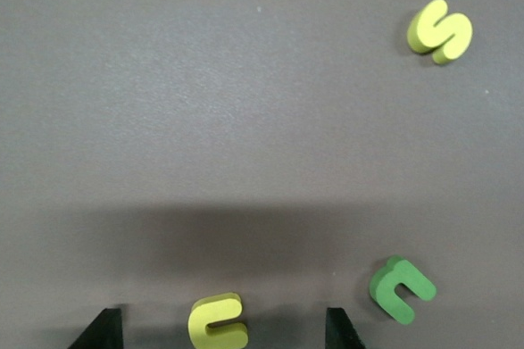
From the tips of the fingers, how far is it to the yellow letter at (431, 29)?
16cm
